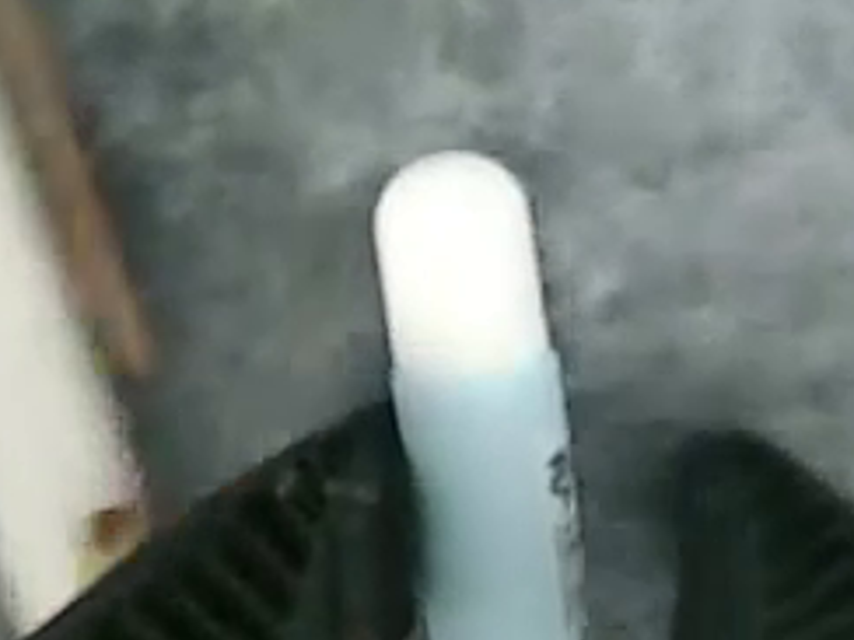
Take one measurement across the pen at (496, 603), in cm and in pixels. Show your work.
Actual span ≈ 1.2 cm
Opposite edges: (420, 614), (576, 593)
Span in the image = √((576 − 420)² + (614 − 593)²) = 157 px
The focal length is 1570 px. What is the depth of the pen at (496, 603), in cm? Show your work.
Depth = focal length × actual span ÷ span in the image = 1570 × 1.2 ÷ 157 = 12.0 cm
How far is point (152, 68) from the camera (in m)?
0.113
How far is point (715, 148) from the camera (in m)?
0.113
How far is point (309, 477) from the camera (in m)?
0.113
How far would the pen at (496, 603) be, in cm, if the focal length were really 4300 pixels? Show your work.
Depth = focal length × actual span ÷ span in the image = 4300 × 1.2 ÷ 157 = 32.9 cm
